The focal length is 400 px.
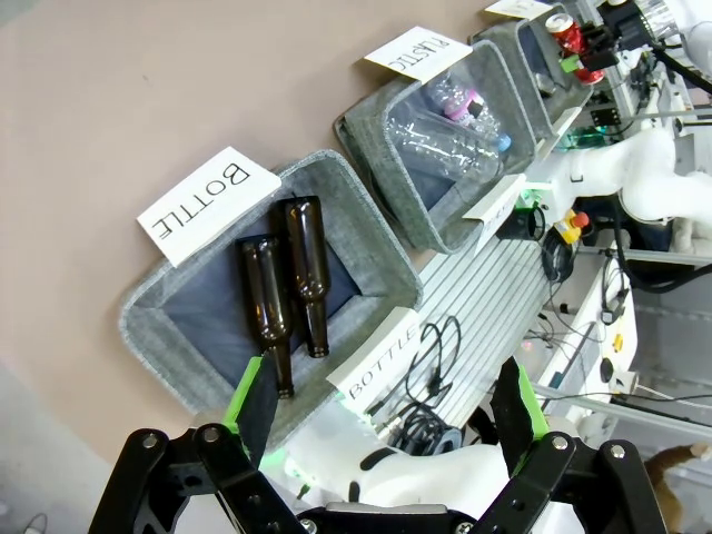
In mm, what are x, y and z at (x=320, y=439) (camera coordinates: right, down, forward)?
(-64, 224, 560)

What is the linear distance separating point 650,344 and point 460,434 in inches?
89.99

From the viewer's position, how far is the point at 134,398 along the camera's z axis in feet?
1.274

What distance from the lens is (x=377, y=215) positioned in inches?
16.41

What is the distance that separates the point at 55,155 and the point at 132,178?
93 millimetres

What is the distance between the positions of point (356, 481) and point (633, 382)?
1.245 m

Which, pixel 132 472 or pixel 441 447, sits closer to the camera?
pixel 132 472

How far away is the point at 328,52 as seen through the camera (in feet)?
1.466

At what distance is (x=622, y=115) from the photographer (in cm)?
125.9

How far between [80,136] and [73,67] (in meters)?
0.080

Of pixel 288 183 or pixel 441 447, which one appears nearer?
pixel 288 183

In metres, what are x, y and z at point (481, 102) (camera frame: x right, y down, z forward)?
(0.174, -0.274, 0.537)

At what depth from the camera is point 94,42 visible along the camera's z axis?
299mm

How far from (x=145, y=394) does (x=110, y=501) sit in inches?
14.94

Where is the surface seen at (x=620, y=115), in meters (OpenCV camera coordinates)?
(1.023, -0.689, 1.275)

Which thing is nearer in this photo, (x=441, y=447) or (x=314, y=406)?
(x=314, y=406)

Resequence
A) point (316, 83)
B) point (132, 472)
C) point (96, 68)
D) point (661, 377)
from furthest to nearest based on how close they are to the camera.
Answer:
point (661, 377)
point (316, 83)
point (96, 68)
point (132, 472)

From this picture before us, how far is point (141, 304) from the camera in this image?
0.350m

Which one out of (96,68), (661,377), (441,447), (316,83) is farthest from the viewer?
(661,377)

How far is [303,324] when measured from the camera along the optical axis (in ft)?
1.581

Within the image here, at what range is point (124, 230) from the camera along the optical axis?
36.4cm

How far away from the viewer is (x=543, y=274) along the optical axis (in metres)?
0.986

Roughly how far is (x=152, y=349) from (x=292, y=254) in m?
0.180
